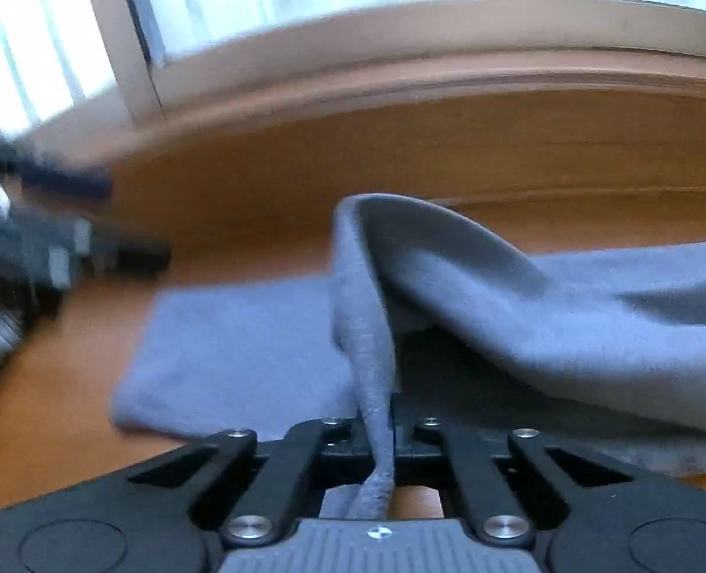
**If you stretched a string from pixel (491, 517) straight to pixel (245, 468), how long would it be?**
~2.0 inches

**If you stretched a string from pixel (658, 431) straight to pixel (52, 521), how long would it be?**
~8.8 inches

**If you stretched a string from pixel (196, 453) straight to pixel (566, 458), how long would it be?**
~3.1 inches

**Which of these is closer to the viewer: pixel (658, 431) or pixel (245, 468)?**
Pixel (245, 468)

**Along the viewing direction, how far away is pixel (491, 517)?**
~2.3 inches

**Need the farther of pixel (196, 453) and pixel (52, 521) from the camera.**
Pixel (196, 453)

**distance camera pixel (121, 489)**
~2.5 inches

